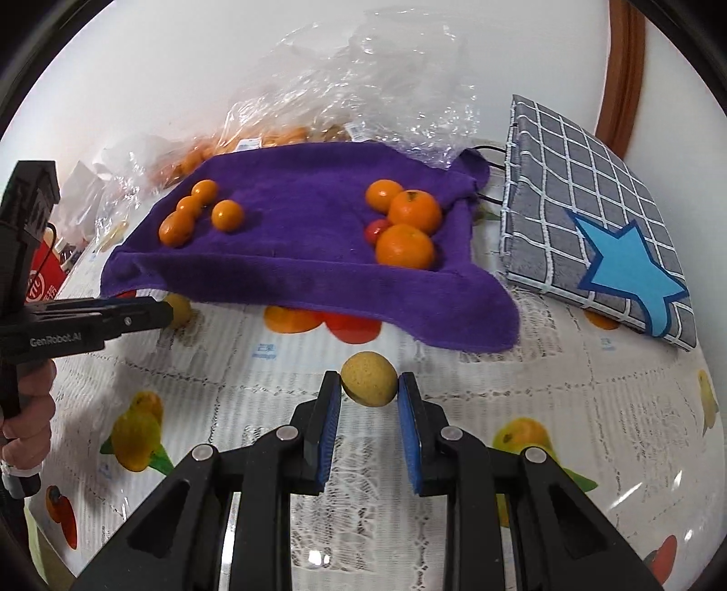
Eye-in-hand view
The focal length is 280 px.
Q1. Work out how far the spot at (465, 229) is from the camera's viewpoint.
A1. 7.2 inches.

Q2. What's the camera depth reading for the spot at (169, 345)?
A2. 6.9 inches.

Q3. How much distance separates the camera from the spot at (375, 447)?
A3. 5.2 inches.

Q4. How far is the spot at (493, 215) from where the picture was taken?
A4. 9.9 inches.

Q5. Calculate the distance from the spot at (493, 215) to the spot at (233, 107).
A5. 17.1 inches.

